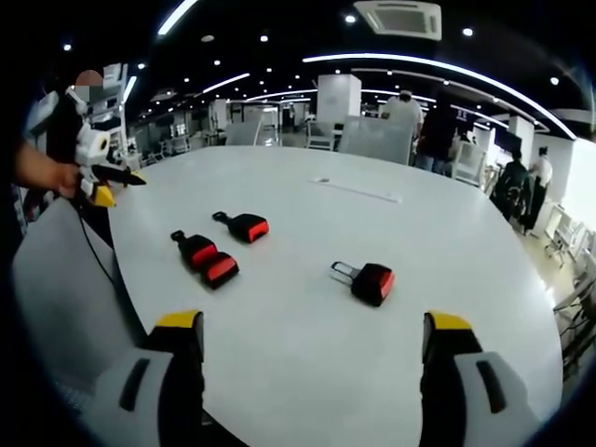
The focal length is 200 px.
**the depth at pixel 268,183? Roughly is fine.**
24in.

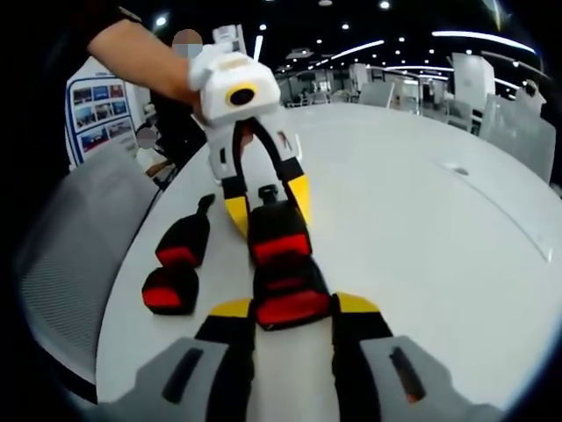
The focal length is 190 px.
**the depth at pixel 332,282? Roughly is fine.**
5in.

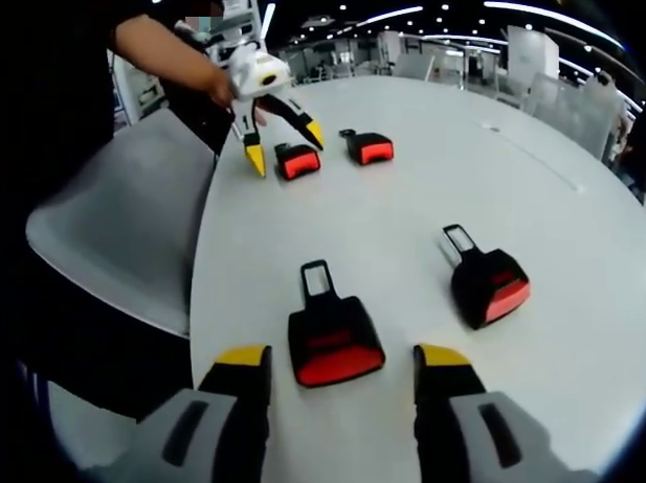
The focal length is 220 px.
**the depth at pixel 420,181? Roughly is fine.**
9in.

